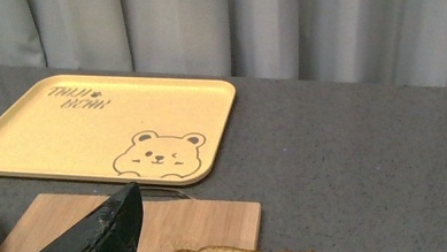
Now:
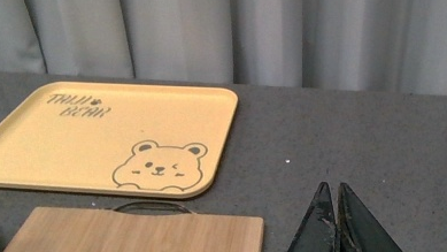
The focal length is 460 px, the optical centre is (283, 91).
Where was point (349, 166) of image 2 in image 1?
[345, 154]
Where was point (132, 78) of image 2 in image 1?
[131, 71]
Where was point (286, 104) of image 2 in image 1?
[283, 95]
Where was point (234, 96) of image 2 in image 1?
[232, 88]
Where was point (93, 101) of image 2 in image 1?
[93, 94]
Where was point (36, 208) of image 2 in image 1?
[39, 195]
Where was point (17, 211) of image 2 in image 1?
[21, 198]
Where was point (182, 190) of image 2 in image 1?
[181, 177]
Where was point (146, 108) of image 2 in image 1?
[145, 100]
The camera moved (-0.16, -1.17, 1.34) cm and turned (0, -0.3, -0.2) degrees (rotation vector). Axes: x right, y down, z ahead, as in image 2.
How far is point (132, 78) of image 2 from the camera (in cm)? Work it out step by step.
Same point in image 1: (131, 71)
Lens distortion: small
With the camera's turn undone = (131, 71) rotated by (0, 0.3, 0.2) degrees = (134, 71)
Shift in y = 71 - 78 = -7 px, too small to triangulate
Estimated depth ≈ 74.4 cm
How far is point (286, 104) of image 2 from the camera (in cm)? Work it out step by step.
Same point in image 1: (283, 95)
Lens distortion: small
With the camera's turn undone = (283, 95) rotated by (0, 0.3, 0.2) degrees = (285, 95)
Shift in y = 95 - 104 = -9 px, too small to triangulate
Estimated depth ≈ 68.2 cm
